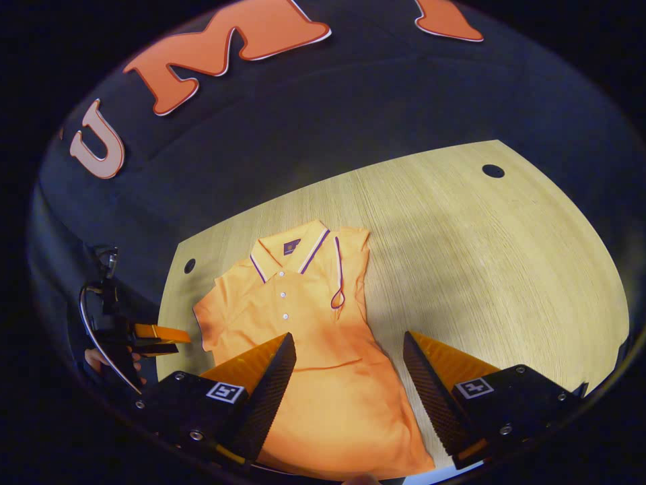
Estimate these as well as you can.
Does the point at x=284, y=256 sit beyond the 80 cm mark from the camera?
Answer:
no
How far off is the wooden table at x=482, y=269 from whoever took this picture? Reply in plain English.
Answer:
The depth is 26 cm.
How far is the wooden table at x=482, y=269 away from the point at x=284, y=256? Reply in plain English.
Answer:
They're about 36 cm apart.
